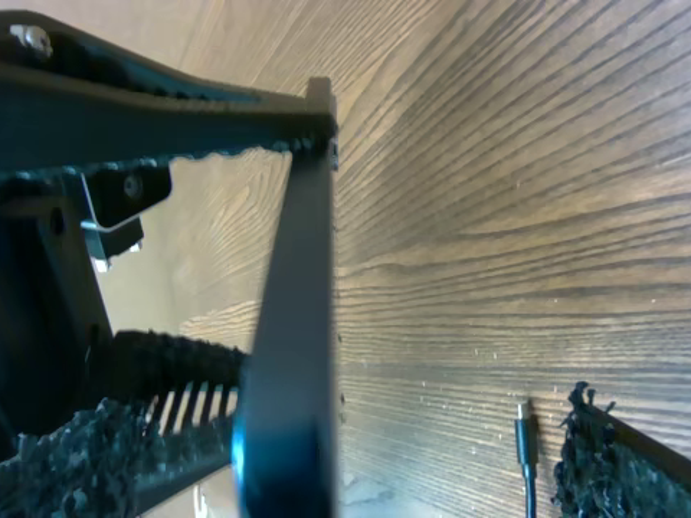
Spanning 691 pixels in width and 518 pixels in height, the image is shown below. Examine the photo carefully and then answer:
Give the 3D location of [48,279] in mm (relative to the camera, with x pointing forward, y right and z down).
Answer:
(125, -79, 6)

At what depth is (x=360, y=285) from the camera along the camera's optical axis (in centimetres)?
34.1

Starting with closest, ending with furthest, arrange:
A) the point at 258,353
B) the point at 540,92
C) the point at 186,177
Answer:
the point at 258,353
the point at 540,92
the point at 186,177

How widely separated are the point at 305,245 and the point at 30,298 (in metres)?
0.10

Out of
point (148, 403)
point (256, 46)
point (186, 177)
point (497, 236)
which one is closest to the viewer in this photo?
point (148, 403)

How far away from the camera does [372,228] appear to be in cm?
32.2

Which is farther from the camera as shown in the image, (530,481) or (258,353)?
(530,481)

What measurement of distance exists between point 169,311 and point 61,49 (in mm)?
803

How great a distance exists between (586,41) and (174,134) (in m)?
0.18

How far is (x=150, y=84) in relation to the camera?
105 millimetres

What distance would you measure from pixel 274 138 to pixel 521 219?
0.531ft

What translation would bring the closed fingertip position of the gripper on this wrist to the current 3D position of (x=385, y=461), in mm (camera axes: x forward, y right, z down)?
(240, 26, 111)

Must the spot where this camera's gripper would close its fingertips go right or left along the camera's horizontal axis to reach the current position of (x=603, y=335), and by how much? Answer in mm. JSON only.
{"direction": "right", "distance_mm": 106}

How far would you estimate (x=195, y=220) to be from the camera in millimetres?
690

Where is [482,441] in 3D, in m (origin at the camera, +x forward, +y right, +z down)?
(0.254, 0.076, 0.100)

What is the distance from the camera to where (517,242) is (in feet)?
0.73

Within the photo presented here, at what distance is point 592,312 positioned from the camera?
0.20 m

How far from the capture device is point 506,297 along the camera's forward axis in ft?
0.76

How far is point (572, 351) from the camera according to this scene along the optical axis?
20.4cm

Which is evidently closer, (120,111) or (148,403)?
(120,111)

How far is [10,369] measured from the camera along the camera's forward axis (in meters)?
0.11

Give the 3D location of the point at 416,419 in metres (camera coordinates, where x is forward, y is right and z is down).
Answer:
(0.301, 0.046, 0.104)

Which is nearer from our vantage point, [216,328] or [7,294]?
[7,294]

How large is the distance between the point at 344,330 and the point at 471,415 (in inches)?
5.15

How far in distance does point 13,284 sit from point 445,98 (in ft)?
0.71

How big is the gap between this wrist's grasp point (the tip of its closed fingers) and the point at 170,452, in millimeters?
51

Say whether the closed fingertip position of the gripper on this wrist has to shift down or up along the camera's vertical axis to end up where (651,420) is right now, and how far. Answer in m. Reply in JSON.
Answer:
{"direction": "down", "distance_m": 0.029}
